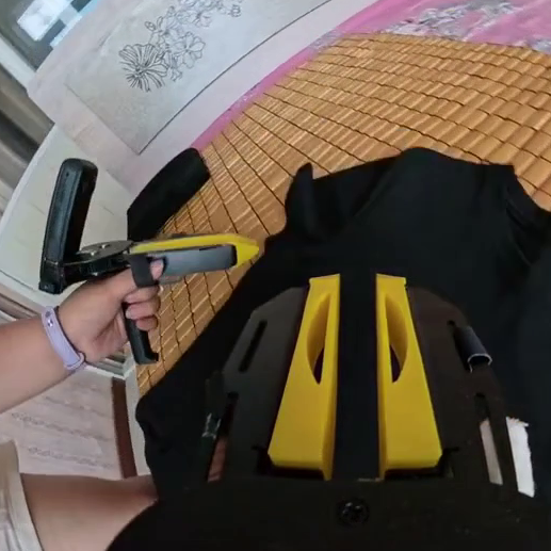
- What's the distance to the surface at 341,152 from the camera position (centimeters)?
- 44.5 cm
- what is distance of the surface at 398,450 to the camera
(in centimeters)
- 5.5 cm
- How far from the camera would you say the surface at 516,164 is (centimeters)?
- 24.8 cm
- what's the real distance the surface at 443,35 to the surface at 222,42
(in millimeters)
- 605 mm
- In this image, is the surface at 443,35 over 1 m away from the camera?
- nope
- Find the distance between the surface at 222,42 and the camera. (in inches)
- 28.5 in
